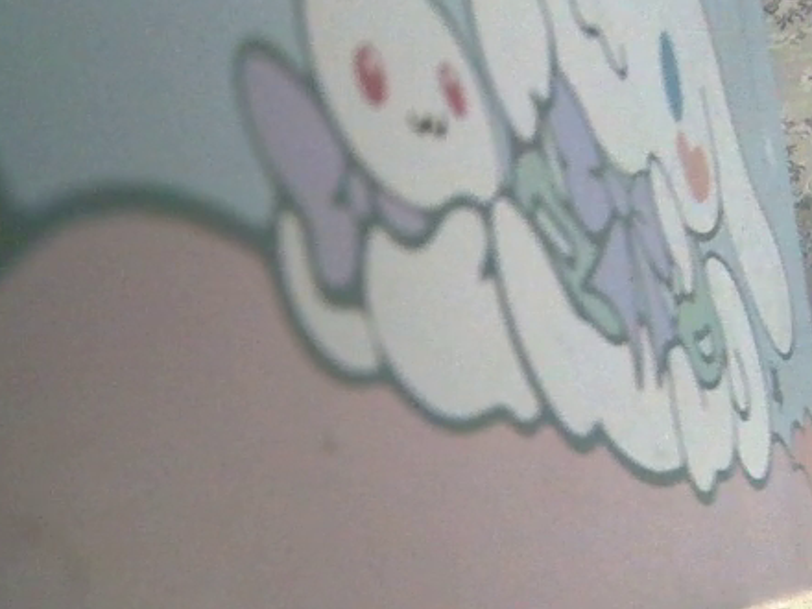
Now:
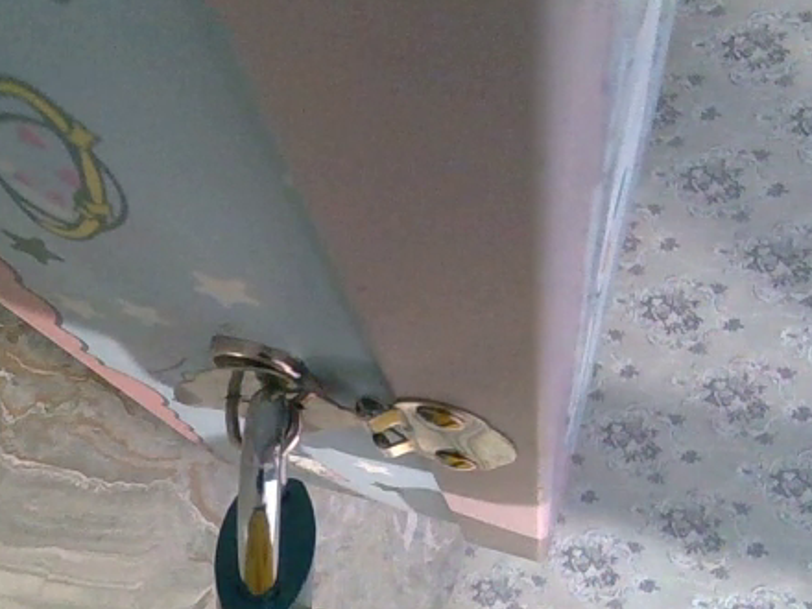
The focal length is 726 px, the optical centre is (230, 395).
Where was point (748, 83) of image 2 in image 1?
out of view
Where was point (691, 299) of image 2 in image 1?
out of view
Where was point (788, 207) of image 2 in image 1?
out of view
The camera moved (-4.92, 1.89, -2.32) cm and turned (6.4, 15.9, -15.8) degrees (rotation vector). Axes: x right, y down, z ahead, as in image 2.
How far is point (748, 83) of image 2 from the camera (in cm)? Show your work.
In image 1: out of view, so can't triangulate
Estimated depth ≈ 58.5 cm
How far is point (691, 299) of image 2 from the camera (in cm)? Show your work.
In image 1: out of view, so can't triangulate
Estimated depth ≈ 58.6 cm
